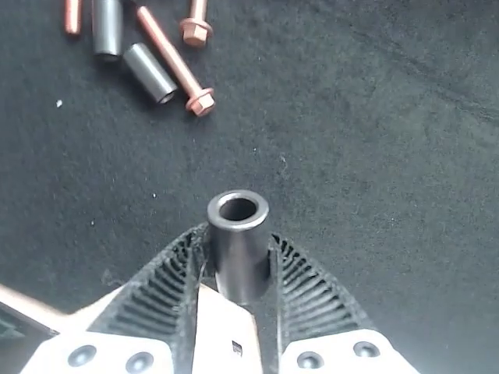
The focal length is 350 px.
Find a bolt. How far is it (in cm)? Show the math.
Location: (175, 65)
Edge pixels: (153, 16), (207, 113)
Size in the image = sqrt((207 - 153)^2 + (113 - 16)^2) = 111 px
Actual size: about 7.2 cm
Distance from the camera = focal length * actual size / size in the image = 350 * 7.2 / 111 = 22.7 cm
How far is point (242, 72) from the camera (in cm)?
24.0
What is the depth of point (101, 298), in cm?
22.8
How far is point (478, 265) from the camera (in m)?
0.266
